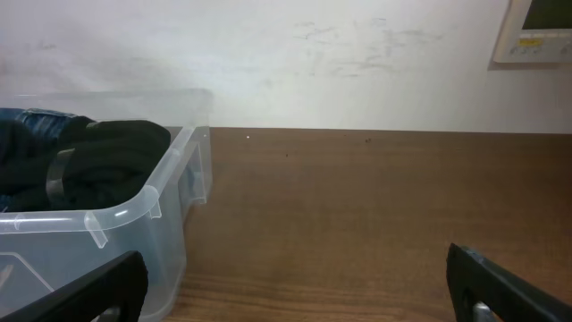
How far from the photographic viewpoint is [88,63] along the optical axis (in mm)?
598

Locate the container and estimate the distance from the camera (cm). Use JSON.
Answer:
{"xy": [134, 210], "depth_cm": 18.8}

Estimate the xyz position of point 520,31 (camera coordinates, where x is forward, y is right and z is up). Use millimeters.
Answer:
(502, 415, 224)

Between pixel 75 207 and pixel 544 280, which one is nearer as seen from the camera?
pixel 75 207

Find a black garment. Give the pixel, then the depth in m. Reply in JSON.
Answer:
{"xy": [107, 161], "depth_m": 0.265}

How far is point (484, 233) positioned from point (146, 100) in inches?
18.48

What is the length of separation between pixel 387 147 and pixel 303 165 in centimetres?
17.7

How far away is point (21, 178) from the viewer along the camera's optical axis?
25.4cm

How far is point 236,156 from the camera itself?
52.6 centimetres

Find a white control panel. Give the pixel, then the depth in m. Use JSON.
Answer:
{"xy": [536, 30], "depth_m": 0.499}

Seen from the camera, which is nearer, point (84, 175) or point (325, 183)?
point (84, 175)

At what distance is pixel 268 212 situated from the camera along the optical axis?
388mm

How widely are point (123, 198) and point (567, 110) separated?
78.2 centimetres

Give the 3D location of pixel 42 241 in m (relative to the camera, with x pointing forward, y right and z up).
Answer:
(0.199, -0.167, -0.056)

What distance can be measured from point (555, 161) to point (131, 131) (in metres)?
0.670

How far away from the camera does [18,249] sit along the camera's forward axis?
8.02 inches

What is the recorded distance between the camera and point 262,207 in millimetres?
396

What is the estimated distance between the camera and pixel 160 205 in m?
0.216

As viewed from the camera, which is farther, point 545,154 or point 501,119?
point 501,119

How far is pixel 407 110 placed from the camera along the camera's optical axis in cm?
59.7
